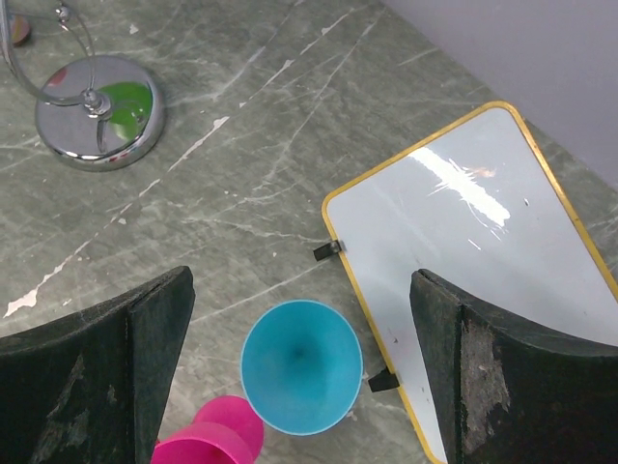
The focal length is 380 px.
1. At what distance from the camera does the surface at <116, 285> appear in cm? Tell me briefly.
Looks like 41.3 cm.
2. At what distance from the camera does the surface at <542, 30> appear in cm? Tell me briefly.
Looks like 40.2 cm.
3. At what distance from the camera does the surface at <325, 63> appear in cm? Tell me briefly.
Looks like 49.6 cm.
4. At what distance from the camera does the surface at <520, 404> appear in cm? Tell me briefly.
Looks like 7.3 cm.
